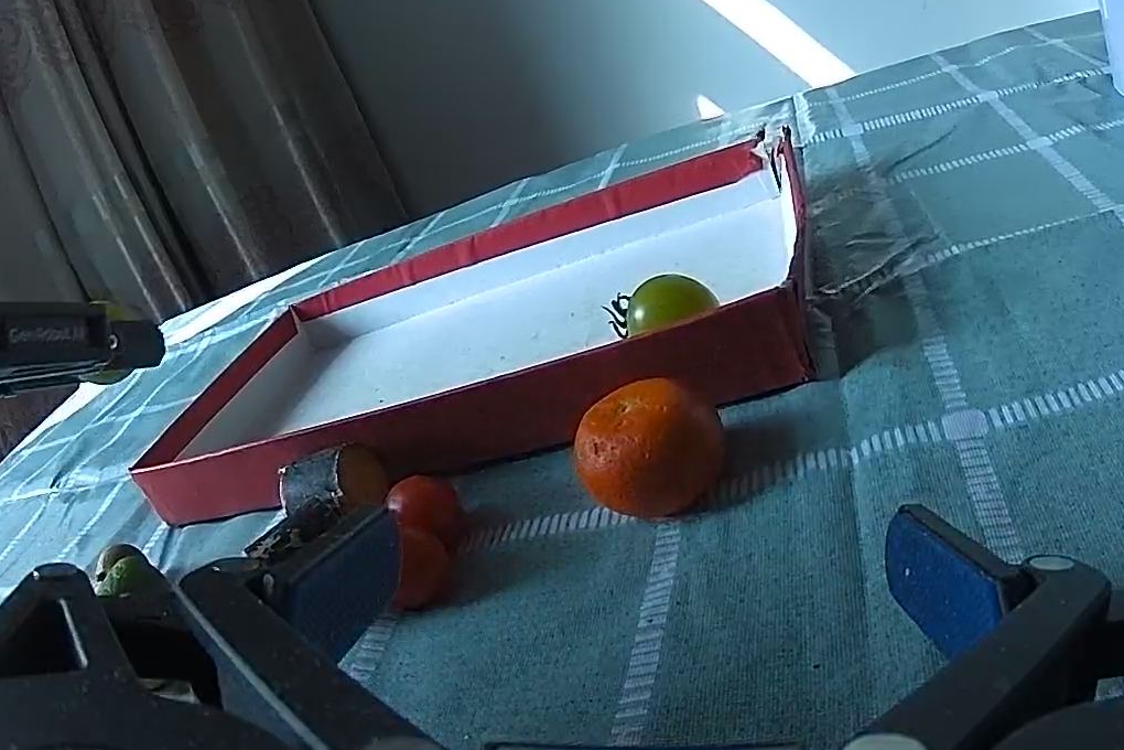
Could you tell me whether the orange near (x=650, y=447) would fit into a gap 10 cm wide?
Yep.
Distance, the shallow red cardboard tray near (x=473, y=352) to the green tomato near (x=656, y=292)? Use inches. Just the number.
5.3
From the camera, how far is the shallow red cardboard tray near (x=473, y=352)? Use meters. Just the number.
0.394
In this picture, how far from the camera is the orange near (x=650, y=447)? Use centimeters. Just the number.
22.6
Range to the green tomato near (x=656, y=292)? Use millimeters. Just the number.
296
